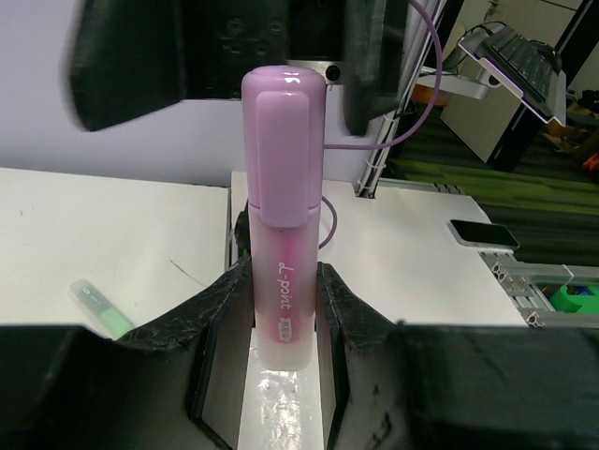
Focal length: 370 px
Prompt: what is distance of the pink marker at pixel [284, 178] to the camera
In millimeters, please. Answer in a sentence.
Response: It's about 111 millimetres away.

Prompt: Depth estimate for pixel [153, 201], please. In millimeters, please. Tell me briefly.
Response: Around 680 millimetres.

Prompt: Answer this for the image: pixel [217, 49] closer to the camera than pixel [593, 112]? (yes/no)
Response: yes

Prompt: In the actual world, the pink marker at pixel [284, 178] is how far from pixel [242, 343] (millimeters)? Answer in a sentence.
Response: I'd say 55 millimetres.

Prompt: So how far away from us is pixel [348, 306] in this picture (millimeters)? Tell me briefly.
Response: Roughly 96 millimetres.

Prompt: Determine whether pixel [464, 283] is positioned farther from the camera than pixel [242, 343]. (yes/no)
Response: yes

